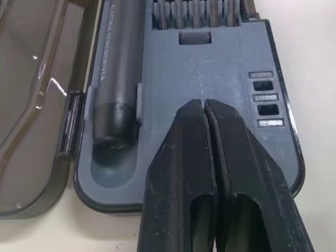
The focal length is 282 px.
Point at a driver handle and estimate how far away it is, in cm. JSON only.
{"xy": [121, 37], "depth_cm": 11.7}
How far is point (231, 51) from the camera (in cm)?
12.2
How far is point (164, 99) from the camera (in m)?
0.111
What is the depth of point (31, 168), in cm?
11.5
